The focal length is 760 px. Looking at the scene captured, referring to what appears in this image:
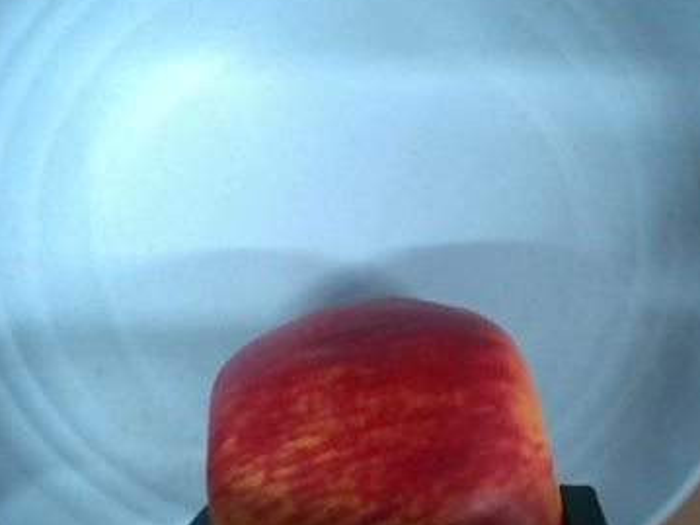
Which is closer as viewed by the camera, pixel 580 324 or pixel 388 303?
pixel 388 303

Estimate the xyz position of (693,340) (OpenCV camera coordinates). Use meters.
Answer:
(0.085, 0.019, 0.178)

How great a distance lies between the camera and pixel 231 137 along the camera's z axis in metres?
0.17

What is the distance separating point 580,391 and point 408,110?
0.278 feet

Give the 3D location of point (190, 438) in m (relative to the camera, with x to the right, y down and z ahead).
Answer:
(-0.040, 0.045, 0.201)

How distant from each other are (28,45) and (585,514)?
0.14 metres

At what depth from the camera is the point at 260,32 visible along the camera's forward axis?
0.534 feet

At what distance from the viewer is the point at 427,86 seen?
167mm

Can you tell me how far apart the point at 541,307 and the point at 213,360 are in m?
0.08

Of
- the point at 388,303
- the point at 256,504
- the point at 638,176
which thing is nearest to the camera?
the point at 256,504

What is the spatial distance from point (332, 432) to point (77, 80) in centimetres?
9.4

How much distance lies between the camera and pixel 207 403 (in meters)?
0.20

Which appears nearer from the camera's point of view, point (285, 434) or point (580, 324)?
point (285, 434)

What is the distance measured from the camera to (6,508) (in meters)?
0.19

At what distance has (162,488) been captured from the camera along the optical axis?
202 millimetres

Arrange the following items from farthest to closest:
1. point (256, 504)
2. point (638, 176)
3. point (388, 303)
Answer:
1. point (638, 176)
2. point (388, 303)
3. point (256, 504)

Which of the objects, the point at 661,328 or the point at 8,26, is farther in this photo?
the point at 661,328

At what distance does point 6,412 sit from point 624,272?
0.15 m

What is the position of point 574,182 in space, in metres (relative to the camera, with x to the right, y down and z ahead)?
(0.053, -0.019, 0.173)

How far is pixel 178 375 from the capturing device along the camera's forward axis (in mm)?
194

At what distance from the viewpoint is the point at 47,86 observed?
0.537 feet

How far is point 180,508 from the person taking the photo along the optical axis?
0.669 feet
